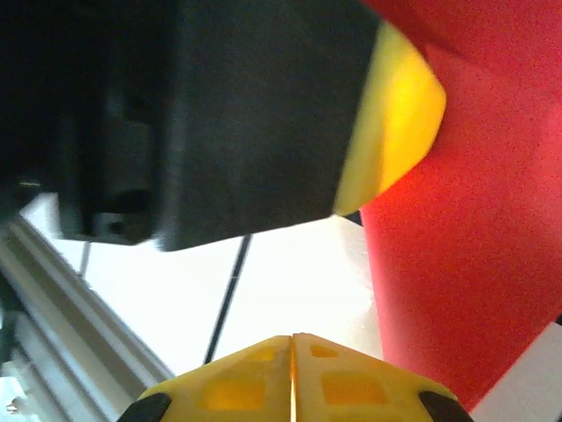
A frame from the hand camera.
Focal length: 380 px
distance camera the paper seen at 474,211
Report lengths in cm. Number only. 9
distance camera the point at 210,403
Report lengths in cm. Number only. 7
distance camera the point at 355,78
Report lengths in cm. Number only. 6
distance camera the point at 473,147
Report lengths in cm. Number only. 9
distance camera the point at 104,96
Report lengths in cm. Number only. 6
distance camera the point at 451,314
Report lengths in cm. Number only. 10
